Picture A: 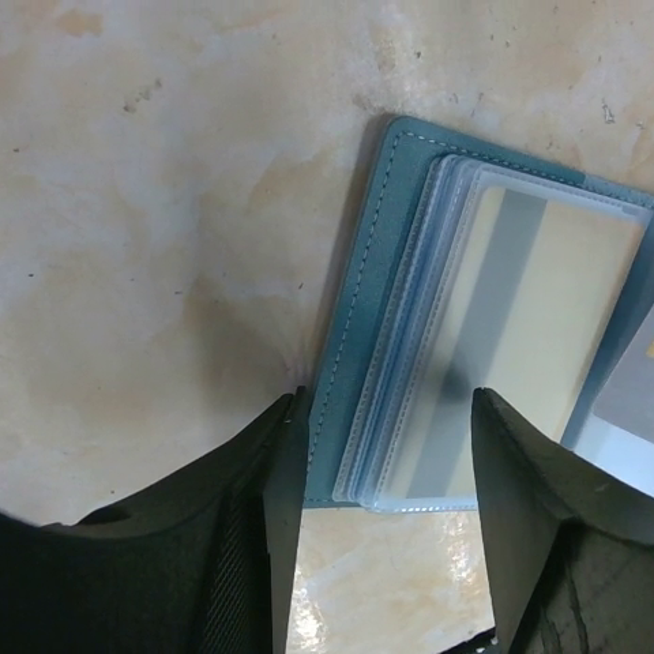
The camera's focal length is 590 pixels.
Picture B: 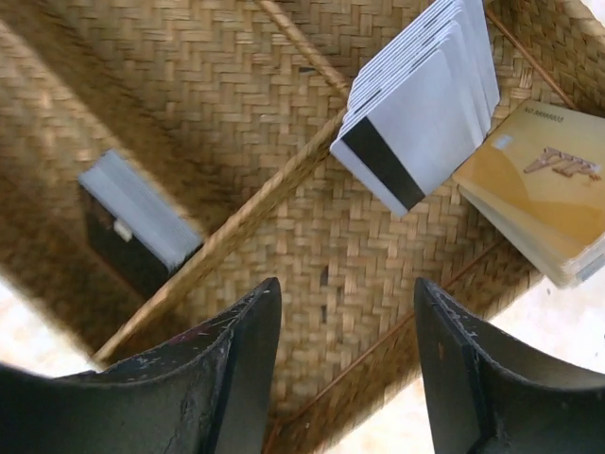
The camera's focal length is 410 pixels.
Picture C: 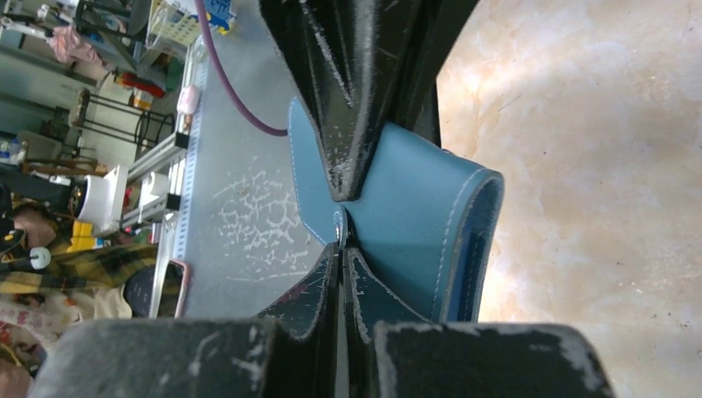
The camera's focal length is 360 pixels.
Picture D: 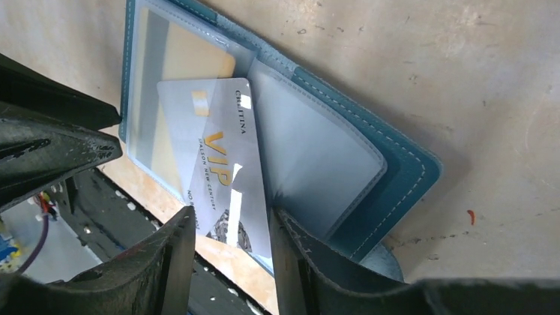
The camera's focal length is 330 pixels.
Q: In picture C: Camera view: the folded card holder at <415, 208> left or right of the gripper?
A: Right.
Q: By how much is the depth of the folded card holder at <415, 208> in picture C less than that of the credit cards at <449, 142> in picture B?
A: 8.7 cm.
